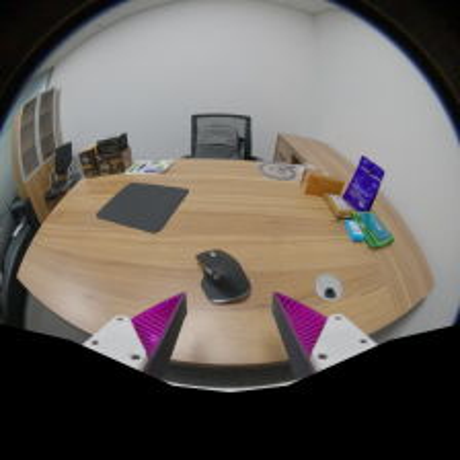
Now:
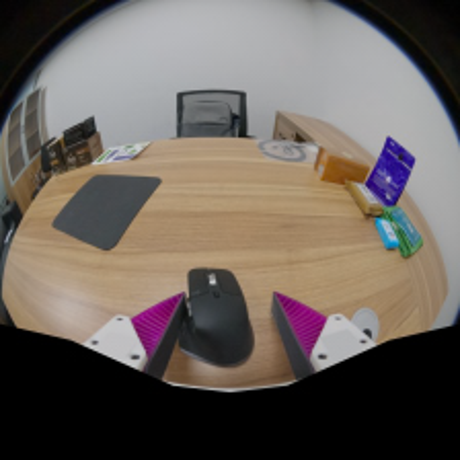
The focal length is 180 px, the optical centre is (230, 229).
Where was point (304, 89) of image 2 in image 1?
[304, 110]
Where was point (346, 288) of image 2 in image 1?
[313, 260]
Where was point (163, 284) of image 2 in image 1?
[196, 251]
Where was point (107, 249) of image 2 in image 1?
[155, 232]
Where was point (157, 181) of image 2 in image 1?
[185, 191]
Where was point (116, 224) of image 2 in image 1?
[159, 217]
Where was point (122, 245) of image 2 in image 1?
[166, 230]
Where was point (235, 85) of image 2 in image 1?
[241, 108]
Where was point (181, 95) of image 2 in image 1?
[195, 117]
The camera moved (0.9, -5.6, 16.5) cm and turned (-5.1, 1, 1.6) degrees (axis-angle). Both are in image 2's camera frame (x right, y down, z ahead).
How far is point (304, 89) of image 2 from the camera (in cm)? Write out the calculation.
Match in image 1: (304, 110)
Lens distortion: too large to triangulate
Estimated depth ≈ 118.0 cm
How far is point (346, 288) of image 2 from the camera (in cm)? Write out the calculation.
Match in image 1: (313, 260)
Lens distortion: too large to triangulate
Estimated depth ≈ 21.9 cm
